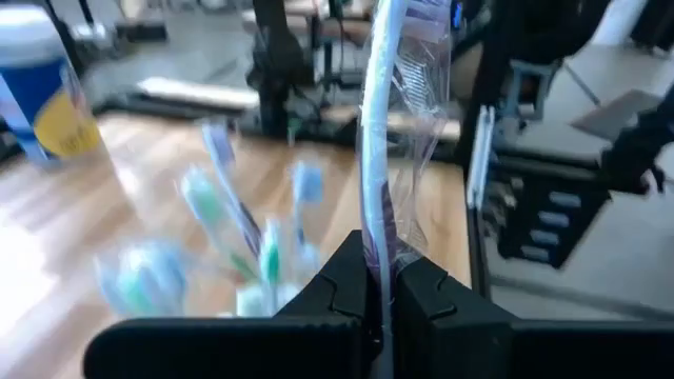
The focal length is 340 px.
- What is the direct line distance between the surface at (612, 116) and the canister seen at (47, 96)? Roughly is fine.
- 149 in.
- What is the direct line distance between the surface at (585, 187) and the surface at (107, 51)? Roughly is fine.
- 172 in.
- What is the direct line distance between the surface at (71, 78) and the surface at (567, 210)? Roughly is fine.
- 32 in.
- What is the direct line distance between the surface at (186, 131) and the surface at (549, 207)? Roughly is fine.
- 27 in.
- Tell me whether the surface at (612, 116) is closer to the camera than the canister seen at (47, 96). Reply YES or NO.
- NO.
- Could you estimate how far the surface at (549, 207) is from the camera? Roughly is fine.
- 23 in.
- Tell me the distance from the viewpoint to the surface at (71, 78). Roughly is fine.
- 20 in.
